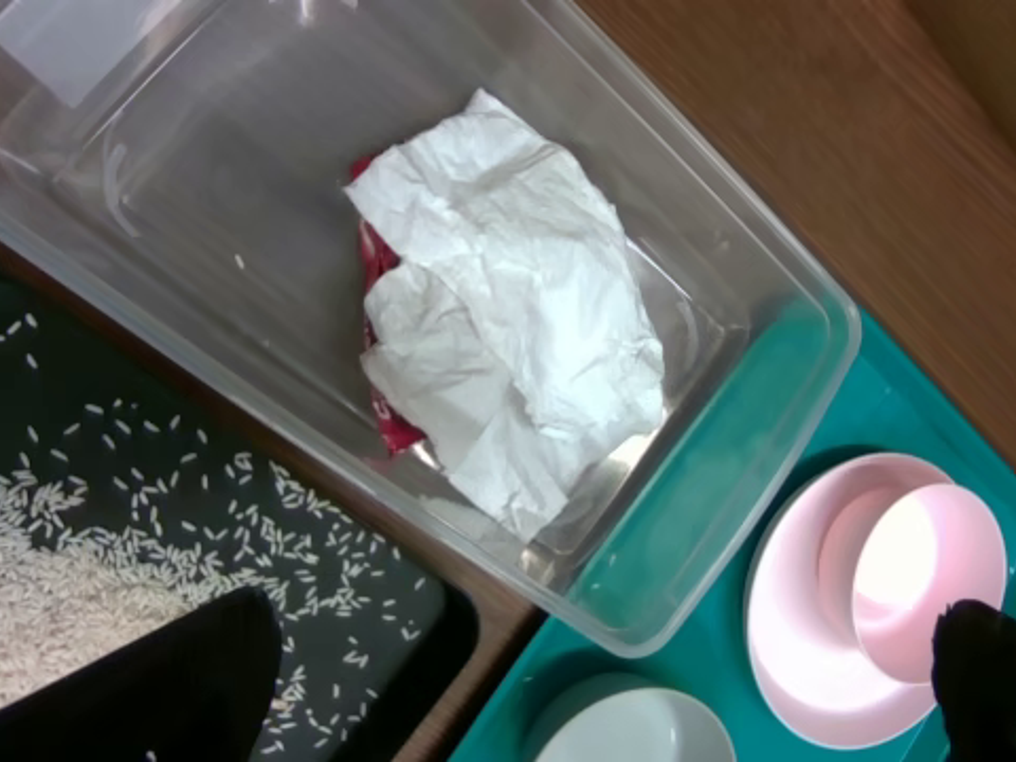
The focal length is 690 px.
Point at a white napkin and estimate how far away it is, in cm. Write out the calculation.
Pixel: (515, 358)
Endpoints: (381, 155), (614, 448)
Span in pixels = √((614 - 381)² + (448 - 155)²) = 374 px
Physical span ≈ 17.7 cm
Distance from the camera = focal length · physical span / span in pixels = 690 · 17.7 / 374 = 32.7 cm
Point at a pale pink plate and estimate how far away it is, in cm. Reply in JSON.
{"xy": [845, 708], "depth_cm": 44.4}
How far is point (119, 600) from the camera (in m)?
0.30
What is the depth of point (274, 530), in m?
0.32
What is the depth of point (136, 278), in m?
0.29
